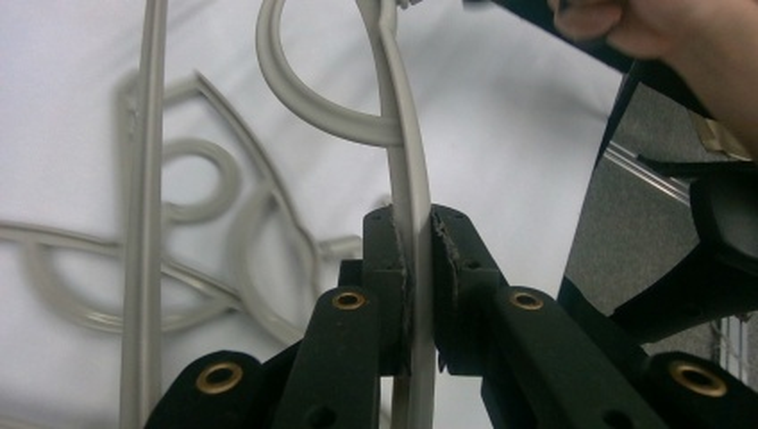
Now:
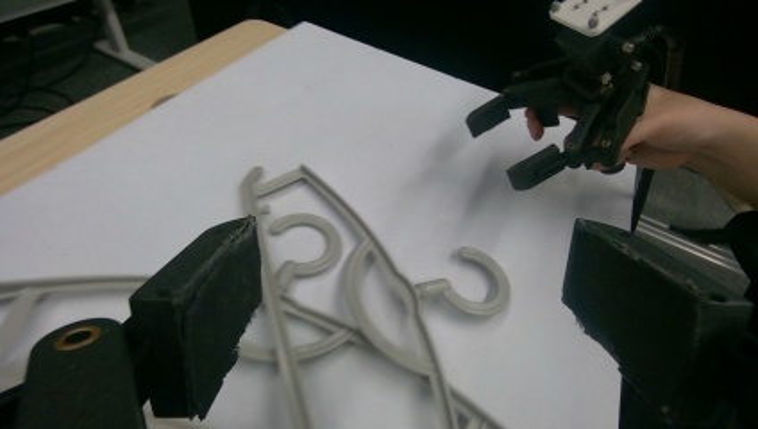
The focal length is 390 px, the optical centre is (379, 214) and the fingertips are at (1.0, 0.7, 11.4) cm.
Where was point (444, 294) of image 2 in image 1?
[353, 255]
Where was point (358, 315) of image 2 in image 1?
[242, 280]
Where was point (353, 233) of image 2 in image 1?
[254, 169]
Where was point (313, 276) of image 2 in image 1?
[198, 222]
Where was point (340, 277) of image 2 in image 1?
[231, 227]
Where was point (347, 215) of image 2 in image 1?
[250, 145]
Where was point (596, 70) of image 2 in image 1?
out of view
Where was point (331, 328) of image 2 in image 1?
[210, 292]
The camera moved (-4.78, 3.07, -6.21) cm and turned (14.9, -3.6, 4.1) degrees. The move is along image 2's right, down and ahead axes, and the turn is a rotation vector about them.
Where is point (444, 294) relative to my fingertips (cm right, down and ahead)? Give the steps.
Same point in image 1: (353, 255)
Lens distortion: small
Corrected for the turn = (353, 255) rotated by (-14.9, 3.6, -4.1) degrees = (384, 364)
Shift in y = 364 − 294 = 70 px
Pixels from centre = 364 − 214 = 150 px
Depth = (focal length × move down − pixels from centre × move ahead) / shift = (390 × 3.07 − 150 × (-6.21)) / 70 = (1197.3 − (-931.5)) / 70 = 2128.8 / 70 = 30.4 cm
Right of the camera = (x − centre x) × depth / focal length = (444 − 379) × 30.4 / 390 = 5.1 cm
Down from the camera = (y − centre y) × depth / focal length = (294 − 214) × 30.4 / 390 = 6.2 cm
Offset = (right, down, depth) − fingertips = (5.1, 6.2, 30.4) − (1.0, 0.7, 11.4) = (4.1, 5.5, 19.0) cm
Between the fingers? no
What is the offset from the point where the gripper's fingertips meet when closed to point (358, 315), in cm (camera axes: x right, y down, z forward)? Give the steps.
Same point in image 1: (242, 280)
Lens distortion: small
Corrected for the turn = (242, 280) rotated by (-14.9, 3.6, -4.1) degrees = (268, 399)
Shift in x = 268 − 358 = -90 px
Pixels from centre = 268 − 379 = -111 px
Depth = (focal length × move right − pixels from centre × move ahead) / shift = (390 × (-4.78) − (-111) × (-6.21)) / (-90) = (-1864.2 − 689.31) / (-90) = -2553.51 / (-90) = 28.4 cm
Right of the camera = (x − centre x) × depth / focal length = (358 − 379) × 28.4 / 390 = -1.5 cm
Down from the camera = (y − centre y) × depth / focal length = (315 − 214) × 28.4 / 390 = 7.4 cm
Offset = (right, down, depth) − fingertips = (-1.5, 7.4, 28.4) − (1.0, 0.7, 11.4) = (-2.5, 6.7, 17.0) cm
Between the fingers? no
